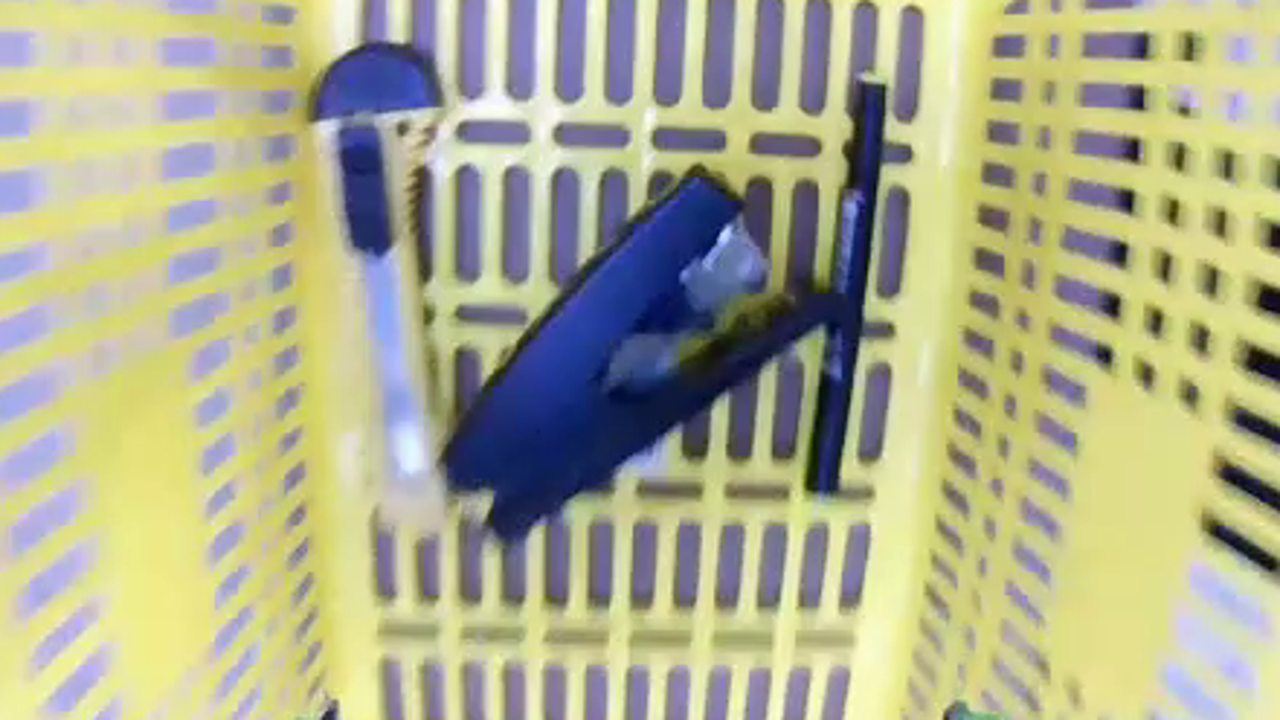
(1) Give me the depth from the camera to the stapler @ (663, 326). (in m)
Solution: The camera sees the stapler @ (663, 326) at a depth of 0.30 m.
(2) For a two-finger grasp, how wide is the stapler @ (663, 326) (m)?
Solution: The breadth of the stapler @ (663, 326) is about 0.05 m.
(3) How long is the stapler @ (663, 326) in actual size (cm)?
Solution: The physical length of the stapler @ (663, 326) comes to roughly 11 cm.
